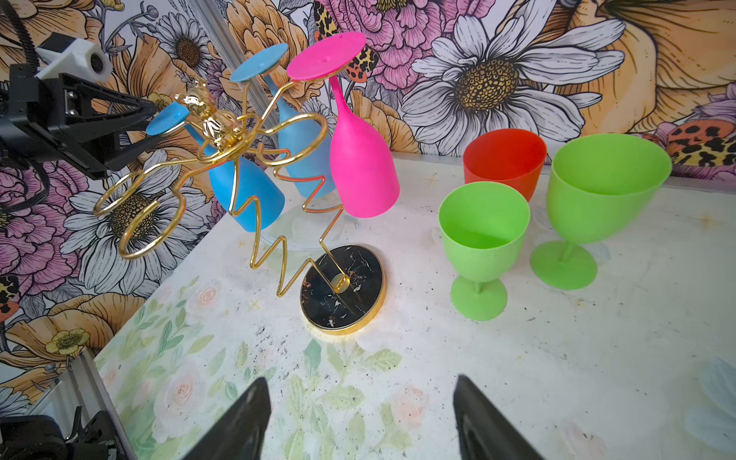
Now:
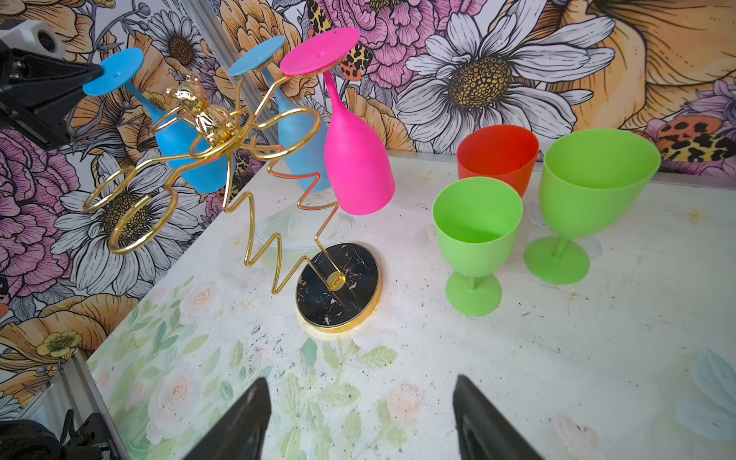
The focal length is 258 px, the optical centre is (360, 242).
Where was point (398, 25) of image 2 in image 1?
[404, 28]
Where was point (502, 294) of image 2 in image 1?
[508, 298]
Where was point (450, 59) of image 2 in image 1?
[456, 61]
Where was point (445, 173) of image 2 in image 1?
[450, 175]
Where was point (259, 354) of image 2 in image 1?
[264, 355]
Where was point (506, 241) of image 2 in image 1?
[513, 247]
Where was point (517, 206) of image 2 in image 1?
[524, 211]
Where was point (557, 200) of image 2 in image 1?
[565, 205]
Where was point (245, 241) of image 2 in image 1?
[250, 242]
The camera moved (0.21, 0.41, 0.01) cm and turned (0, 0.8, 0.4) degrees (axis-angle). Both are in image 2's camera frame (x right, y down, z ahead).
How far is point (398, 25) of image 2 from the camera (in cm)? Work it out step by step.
In image 1: (404, 28)
Lens distortion: small, but non-square pixels can throw off triangulation
Estimated depth ≈ 44.4 cm
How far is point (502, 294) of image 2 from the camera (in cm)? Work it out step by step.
In image 1: (508, 298)
Lens distortion: small
Without the rotation = (508, 298) rotated by (0, -0.8, -0.4) degrees = (504, 297)
Shift in y = 297 - 294 = 3 px, too small to triangulate
Estimated depth ≈ 36.3 cm
